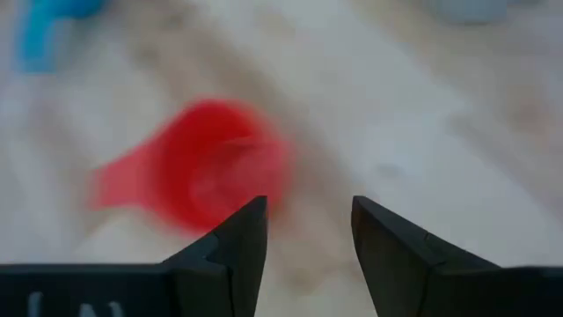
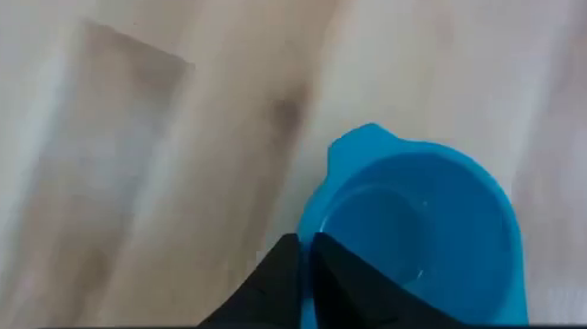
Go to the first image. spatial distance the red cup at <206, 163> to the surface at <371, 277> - 15.5 centimetres
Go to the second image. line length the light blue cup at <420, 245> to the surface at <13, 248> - 13.7 centimetres
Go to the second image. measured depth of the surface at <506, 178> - 15.6 centimetres
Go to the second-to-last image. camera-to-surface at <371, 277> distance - 8.8 centimetres
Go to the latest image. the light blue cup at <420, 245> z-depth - 13.6 centimetres
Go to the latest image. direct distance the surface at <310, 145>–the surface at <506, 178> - 8.0 centimetres
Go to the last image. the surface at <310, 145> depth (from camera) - 14.0 centimetres
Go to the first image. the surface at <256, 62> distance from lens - 25.3 centimetres
